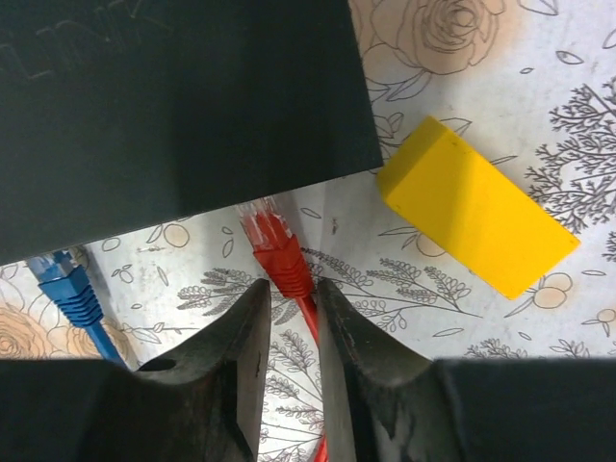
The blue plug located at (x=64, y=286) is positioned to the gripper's left.
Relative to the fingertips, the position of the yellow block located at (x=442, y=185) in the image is higher.
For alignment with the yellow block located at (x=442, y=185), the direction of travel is right.
